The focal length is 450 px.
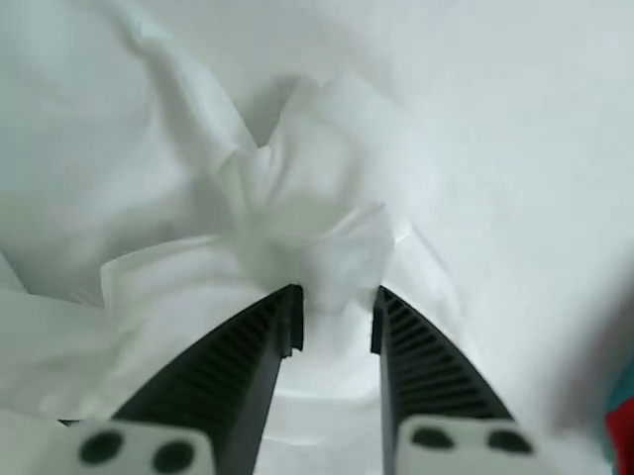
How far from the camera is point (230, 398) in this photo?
0.290ft

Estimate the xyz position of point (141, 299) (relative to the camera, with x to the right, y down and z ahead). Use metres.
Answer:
(-0.065, 0.022, 0.157)

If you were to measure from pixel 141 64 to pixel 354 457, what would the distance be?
18.4 centimetres

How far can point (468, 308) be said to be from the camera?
0.181 metres

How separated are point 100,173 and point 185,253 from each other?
0.045 m

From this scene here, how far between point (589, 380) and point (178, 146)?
0.631 ft

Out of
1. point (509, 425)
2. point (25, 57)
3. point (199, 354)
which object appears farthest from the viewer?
point (25, 57)

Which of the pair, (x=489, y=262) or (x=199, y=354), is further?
(x=489, y=262)

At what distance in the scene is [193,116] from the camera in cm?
15.8

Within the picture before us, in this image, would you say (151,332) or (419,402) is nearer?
(419,402)

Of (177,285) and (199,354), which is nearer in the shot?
(199,354)

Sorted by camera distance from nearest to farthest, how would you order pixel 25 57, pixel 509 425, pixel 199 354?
pixel 509 425
pixel 199 354
pixel 25 57

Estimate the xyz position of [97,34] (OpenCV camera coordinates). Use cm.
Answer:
(-7.8, -6.9, 15.1)

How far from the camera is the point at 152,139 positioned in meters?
0.162

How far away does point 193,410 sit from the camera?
8.5cm

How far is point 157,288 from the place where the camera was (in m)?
0.157

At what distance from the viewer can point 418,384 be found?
9.2 cm

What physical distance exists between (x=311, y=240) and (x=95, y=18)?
104 mm

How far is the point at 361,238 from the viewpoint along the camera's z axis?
0.148 metres

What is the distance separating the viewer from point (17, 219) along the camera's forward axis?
171 millimetres

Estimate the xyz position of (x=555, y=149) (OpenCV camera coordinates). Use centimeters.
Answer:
(8.3, -3.2, 16.3)

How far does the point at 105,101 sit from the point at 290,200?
0.245 ft

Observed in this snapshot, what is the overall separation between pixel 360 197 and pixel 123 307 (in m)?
0.092
